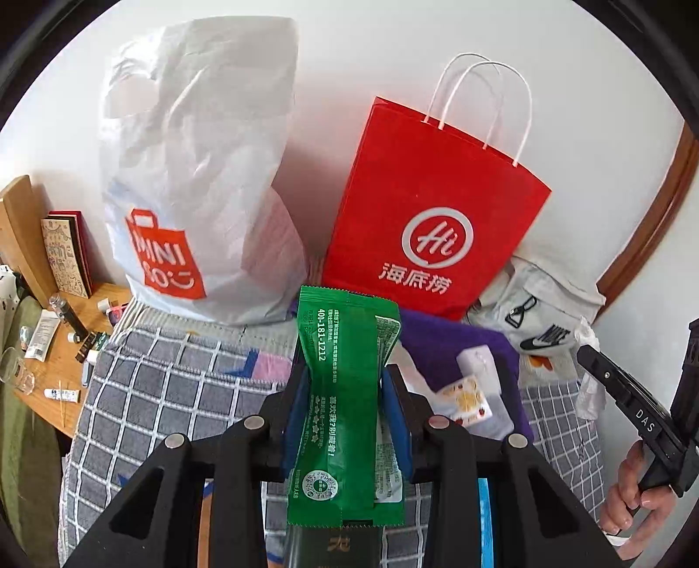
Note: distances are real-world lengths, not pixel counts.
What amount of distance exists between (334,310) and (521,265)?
1.144ft

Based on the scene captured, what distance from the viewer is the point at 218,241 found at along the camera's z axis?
0.624 feet

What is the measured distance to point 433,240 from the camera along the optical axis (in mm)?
289

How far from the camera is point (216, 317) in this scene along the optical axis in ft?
0.95

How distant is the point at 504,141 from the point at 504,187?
145 mm

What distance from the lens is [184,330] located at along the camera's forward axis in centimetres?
29.2

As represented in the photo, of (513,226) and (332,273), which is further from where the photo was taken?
(332,273)

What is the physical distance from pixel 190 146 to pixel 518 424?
0.47m

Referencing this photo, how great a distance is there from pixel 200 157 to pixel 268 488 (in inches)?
11.50

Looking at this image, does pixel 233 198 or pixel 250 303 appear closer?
pixel 233 198

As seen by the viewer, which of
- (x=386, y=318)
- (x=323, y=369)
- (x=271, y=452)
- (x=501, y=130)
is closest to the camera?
(x=271, y=452)

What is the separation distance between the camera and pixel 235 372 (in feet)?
0.94

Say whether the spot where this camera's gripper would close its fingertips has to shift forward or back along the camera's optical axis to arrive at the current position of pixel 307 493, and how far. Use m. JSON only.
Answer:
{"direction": "back", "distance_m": 0.047}

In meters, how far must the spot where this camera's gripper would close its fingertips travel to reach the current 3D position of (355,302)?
0.04

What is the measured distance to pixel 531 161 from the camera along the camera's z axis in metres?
0.30

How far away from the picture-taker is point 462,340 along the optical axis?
1.262 feet

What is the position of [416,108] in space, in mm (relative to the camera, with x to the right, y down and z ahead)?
(92, -252, 270)

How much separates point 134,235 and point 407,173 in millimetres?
267

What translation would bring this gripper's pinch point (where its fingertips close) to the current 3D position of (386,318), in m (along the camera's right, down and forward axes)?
(0.021, -0.027, 0.004)

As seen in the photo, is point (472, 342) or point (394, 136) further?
point (472, 342)

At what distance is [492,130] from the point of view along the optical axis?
28.1 centimetres

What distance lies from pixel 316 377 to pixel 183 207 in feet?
0.51

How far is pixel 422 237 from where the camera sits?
28.7cm

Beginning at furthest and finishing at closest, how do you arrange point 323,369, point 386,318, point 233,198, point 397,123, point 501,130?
point 501,130 → point 397,123 → point 233,198 → point 386,318 → point 323,369

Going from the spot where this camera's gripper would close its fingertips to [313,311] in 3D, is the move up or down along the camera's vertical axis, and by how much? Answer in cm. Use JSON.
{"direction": "up", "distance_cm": 3.1}

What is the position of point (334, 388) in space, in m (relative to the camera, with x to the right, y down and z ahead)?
(-0.004, 0.035, 0.107)

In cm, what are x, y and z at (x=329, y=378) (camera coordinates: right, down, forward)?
(-0.7, 3.1, 11.0)
